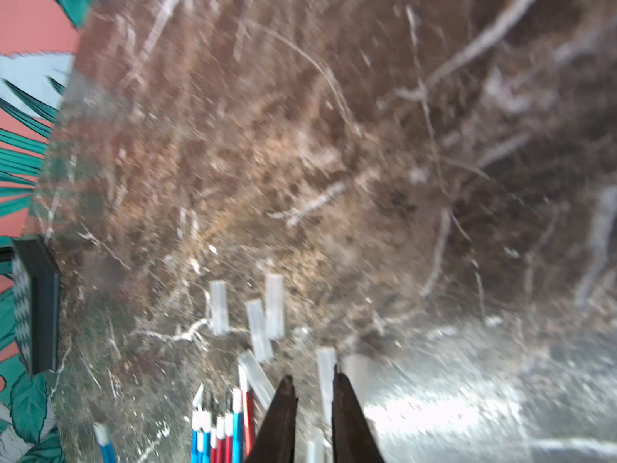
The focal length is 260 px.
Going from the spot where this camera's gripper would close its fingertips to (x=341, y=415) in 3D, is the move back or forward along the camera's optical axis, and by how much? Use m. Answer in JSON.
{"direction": "back", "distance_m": 0.023}

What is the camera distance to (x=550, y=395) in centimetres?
10.5

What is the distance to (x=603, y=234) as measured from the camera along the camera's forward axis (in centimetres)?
9.4

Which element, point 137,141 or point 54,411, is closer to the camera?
point 137,141

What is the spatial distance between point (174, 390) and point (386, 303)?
0.868ft

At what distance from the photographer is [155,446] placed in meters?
0.32

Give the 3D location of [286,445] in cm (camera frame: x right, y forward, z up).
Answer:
(-0.5, 6.3, -5.0)

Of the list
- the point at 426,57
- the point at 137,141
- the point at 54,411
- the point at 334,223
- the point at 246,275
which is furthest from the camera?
the point at 54,411

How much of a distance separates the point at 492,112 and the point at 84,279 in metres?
0.53

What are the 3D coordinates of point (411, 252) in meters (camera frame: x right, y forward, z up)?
(0.053, 0.132, -0.010)

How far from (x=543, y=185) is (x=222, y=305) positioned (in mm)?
208

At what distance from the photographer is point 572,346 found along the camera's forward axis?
0.329ft

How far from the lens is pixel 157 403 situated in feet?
0.99

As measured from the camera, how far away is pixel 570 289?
10.0cm

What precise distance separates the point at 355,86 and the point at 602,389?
16.2 centimetres

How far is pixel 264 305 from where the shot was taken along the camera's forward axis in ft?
0.60

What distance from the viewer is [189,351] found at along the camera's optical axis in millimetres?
256

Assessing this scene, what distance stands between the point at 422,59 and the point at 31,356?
0.76 metres

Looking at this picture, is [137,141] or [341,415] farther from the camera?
[137,141]

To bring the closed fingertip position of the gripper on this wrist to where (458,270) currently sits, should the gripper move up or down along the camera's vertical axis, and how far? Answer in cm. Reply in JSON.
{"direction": "up", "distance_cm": 3.6}

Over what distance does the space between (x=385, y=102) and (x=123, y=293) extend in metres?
0.36

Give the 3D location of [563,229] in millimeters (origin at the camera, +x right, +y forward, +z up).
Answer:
(99, 100, 1)

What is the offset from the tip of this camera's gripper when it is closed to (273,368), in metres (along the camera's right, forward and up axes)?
(-0.028, 0.099, -0.044)

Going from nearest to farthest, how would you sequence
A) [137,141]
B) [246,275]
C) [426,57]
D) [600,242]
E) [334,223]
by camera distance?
[600,242], [426,57], [334,223], [246,275], [137,141]

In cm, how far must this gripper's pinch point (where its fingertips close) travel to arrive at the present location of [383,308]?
6.4

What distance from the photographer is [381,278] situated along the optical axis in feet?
0.47

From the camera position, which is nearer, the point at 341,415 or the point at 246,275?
the point at 341,415
